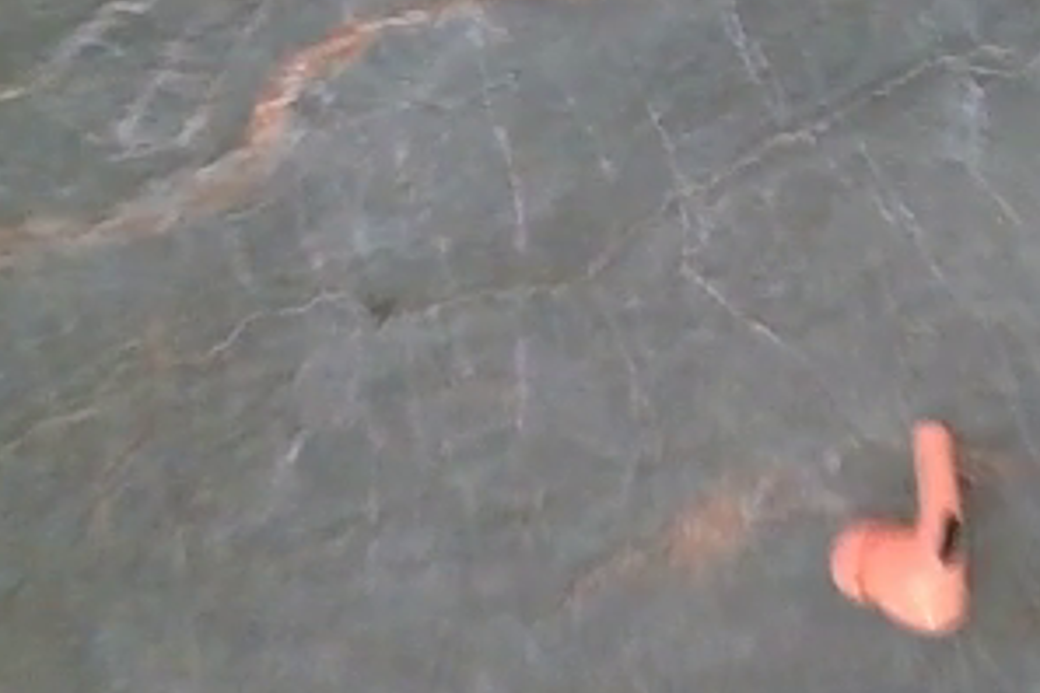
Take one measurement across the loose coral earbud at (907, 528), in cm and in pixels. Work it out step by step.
Actual span ≈ 1.9 cm
Edges: (845, 528), (961, 528)
Apparent span = 961 - 845 = 116 px
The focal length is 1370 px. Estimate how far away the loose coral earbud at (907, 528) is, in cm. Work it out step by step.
Distance from the camera = focal length * actual span / apparent span = 1370 * 1.9 / 116 = 22.4 cm
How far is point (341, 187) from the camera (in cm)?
25.1
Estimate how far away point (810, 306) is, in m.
0.229
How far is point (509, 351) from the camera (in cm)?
24.4
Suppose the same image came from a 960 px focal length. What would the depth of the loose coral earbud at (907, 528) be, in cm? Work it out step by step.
Distance from the camera = focal length * actual span / apparent span = 960 * 1.9 / 116 = 15.7 cm
